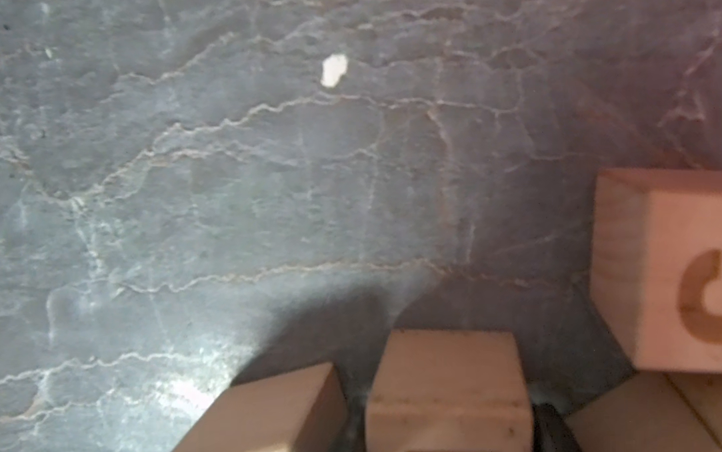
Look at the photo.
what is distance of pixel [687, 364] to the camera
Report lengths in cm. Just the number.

7.0

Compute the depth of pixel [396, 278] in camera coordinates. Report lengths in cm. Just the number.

10.9

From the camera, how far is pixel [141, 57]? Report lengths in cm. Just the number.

11.1

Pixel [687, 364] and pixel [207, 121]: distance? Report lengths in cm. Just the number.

10.9

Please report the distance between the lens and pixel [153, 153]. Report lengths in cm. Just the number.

11.6

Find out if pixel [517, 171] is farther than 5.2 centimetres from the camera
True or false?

true

